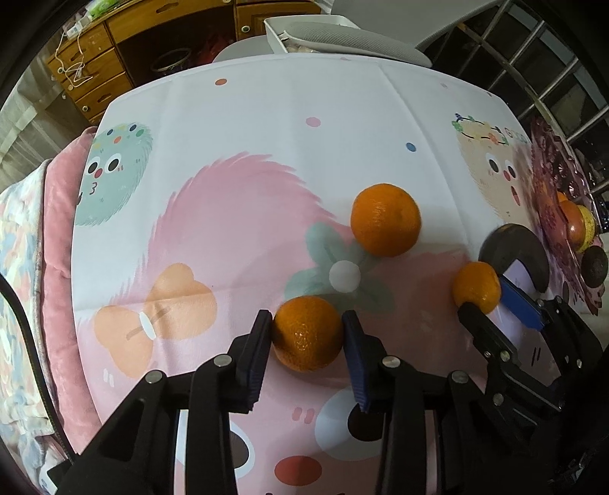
Where along the depth axis is the point at (306, 134), counting from the camera? (Unit: centimetres) Roughly is fine. Reply in plain English. The camera sees the point at (306, 134) at a depth of 17 cm.
Let me know the depth of the point at (240, 273). (Unit: centimetres) Roughly is fine. Reply in plain English. Measured from the camera, the point at (240, 273) is 14 cm away.
Checking: how far is the cartoon-print tablecloth at (267, 126) from the point at (424, 181)? (Unit: centimetres) Roughly is fine. Reply in plain English. As the crow flies, the cartoon-print tablecloth at (267, 126) to the point at (424, 181) is 14 cm.
Between the point at (478, 318) and the cartoon-print tablecloth at (267, 126), which is nearer the lens? Reply in plain English. Of the cartoon-print tablecloth at (267, 126) and the point at (478, 318), the camera is closer to the point at (478, 318).
